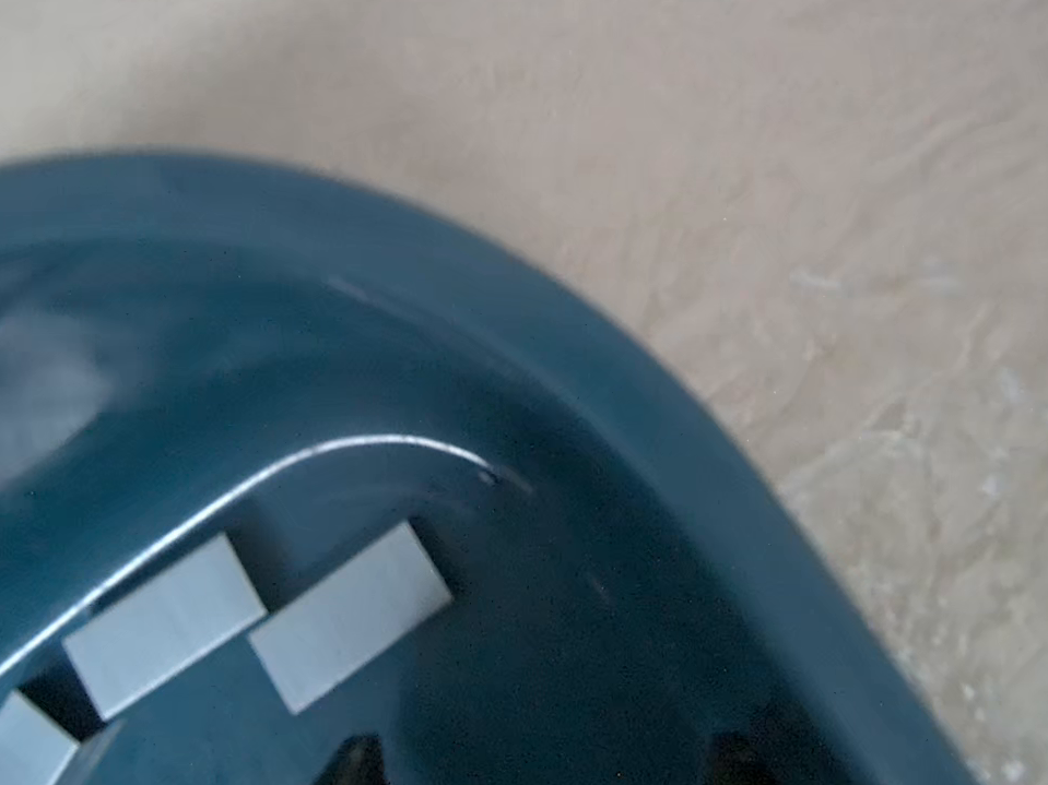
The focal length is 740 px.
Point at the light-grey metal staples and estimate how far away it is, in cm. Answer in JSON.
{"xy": [166, 625], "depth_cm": 10.4}
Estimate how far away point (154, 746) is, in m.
0.106
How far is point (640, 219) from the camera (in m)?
0.113
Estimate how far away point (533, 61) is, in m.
0.115
